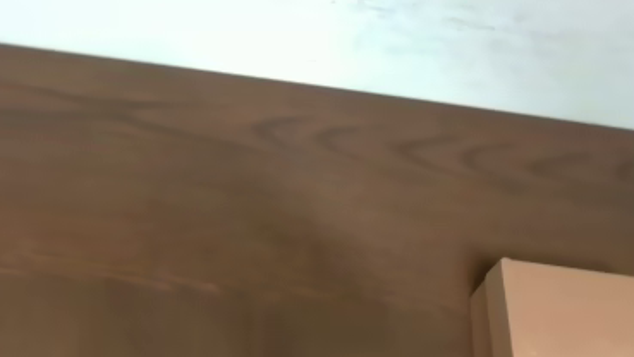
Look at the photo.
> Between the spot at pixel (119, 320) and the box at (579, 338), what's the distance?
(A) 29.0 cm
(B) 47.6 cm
(B) 47.6 cm
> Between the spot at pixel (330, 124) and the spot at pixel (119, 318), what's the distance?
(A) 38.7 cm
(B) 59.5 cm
(A) 38.7 cm
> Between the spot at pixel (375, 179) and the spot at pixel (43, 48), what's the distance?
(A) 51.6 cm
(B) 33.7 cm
(A) 51.6 cm
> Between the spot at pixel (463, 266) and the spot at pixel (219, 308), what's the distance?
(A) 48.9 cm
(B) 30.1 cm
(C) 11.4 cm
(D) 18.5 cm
(B) 30.1 cm
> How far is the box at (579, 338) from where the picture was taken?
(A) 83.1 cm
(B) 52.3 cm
(B) 52.3 cm
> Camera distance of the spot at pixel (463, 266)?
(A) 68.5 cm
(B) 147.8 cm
(A) 68.5 cm
